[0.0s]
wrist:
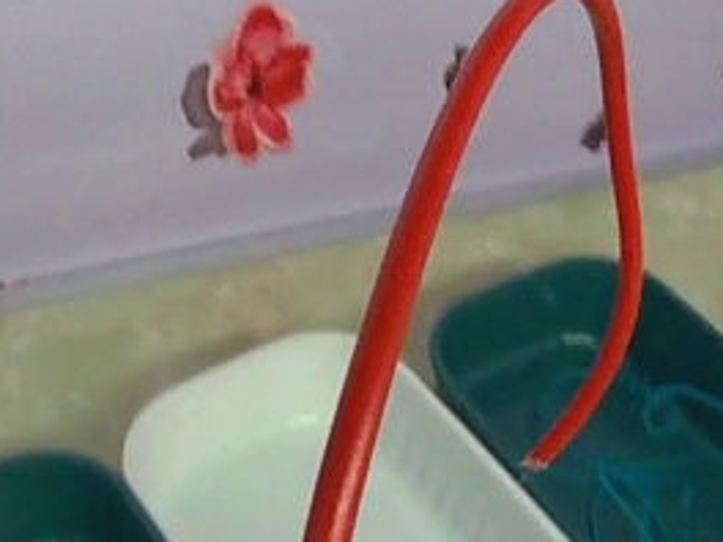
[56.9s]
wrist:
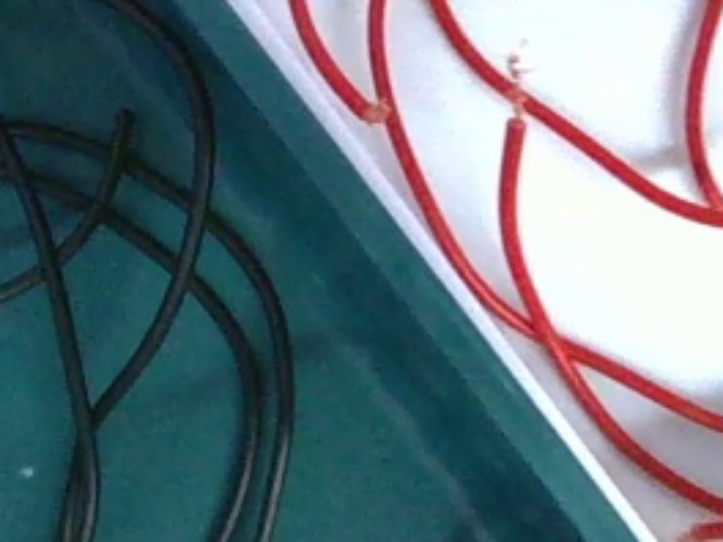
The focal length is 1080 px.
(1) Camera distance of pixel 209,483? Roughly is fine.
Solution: 21cm
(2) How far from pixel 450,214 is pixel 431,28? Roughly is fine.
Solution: 4cm
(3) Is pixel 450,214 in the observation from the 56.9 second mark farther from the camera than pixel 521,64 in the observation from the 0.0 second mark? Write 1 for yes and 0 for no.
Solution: 0
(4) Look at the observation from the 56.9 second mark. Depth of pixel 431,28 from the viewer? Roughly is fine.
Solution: 21cm
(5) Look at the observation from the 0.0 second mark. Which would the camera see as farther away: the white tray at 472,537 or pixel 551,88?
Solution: Pixel 551,88
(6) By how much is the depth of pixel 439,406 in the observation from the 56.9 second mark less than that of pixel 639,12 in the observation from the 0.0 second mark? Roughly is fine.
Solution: 58cm
